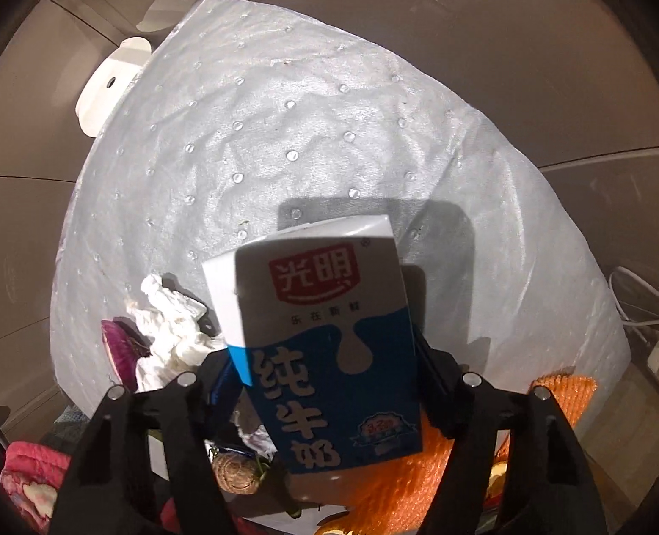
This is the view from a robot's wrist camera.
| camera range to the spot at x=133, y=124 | 0.105 metres. |
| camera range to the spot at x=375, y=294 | 0.080 metres. |
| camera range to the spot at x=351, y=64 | 0.101 metres. |
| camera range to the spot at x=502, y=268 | 0.114 metres. |
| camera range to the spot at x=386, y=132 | 0.106 metres. |
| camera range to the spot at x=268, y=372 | 0.083 metres. |
